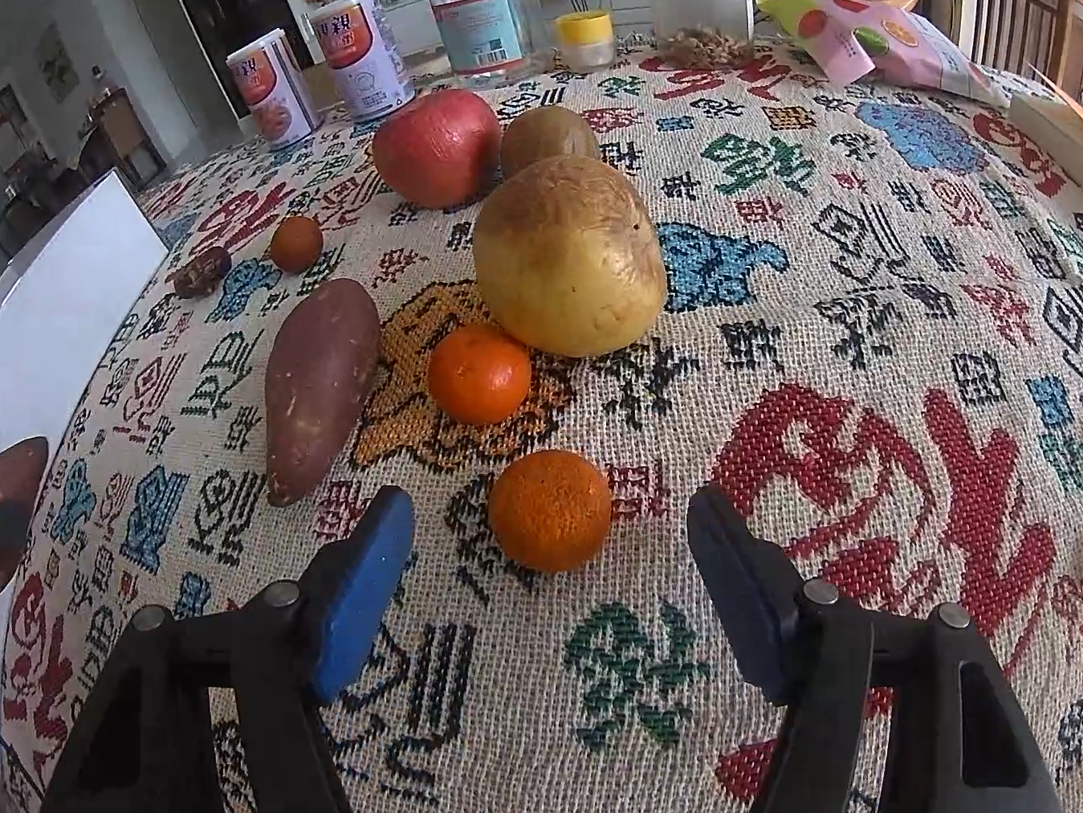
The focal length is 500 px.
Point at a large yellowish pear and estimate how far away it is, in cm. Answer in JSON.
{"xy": [571, 259], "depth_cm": 12.5}
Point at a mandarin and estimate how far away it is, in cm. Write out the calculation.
Location: (551, 510)
Edges: (487, 504), (611, 518)
Size in pixels = √((611 − 487)² + (518 − 504)²) = 125 px
Real size ≈ 3.1 cm
Distance from the camera = focal length × real size / size in pixels = 500 × 3.1 / 125 = 12.4 cm
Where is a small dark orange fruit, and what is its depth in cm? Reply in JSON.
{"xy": [296, 245], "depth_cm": 23.2}
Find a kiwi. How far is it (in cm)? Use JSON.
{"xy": [549, 139], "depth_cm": 20.5}
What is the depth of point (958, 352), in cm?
13.1
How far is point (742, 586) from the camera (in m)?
0.077
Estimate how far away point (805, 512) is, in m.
0.119
